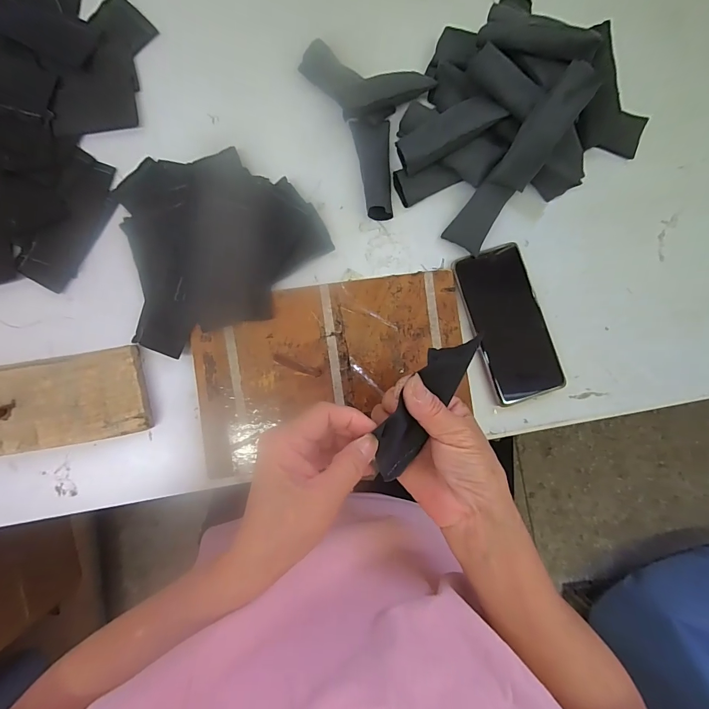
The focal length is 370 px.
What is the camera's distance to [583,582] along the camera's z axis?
1.130 metres

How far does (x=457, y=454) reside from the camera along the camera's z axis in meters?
0.249

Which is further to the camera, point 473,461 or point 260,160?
point 260,160

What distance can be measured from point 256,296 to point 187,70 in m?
0.257

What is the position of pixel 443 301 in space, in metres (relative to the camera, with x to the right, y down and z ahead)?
(0.093, -0.055, 0.391)

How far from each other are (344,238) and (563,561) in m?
1.280

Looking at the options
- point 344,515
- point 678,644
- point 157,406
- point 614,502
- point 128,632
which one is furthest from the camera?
point 614,502

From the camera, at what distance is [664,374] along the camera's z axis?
0.416m

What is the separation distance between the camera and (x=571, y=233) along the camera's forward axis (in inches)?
16.33

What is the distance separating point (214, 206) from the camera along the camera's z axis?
1.253 feet

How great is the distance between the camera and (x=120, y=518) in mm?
1105

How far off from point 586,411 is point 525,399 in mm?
69

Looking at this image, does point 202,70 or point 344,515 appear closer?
point 344,515

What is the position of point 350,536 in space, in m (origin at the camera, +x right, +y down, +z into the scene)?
(-0.004, 0.159, 0.327)

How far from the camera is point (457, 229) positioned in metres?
0.395

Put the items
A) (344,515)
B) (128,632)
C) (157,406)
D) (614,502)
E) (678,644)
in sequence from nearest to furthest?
(128,632), (344,515), (157,406), (678,644), (614,502)

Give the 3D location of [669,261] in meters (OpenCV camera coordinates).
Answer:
(0.351, -0.104, 0.417)

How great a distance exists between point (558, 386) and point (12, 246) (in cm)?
57.6

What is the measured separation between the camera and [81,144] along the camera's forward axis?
391 millimetres

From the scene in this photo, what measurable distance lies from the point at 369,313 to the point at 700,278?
372 millimetres

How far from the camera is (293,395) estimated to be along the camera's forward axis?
0.380m

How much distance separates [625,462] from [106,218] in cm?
144.3

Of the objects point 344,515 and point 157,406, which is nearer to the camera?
point 344,515
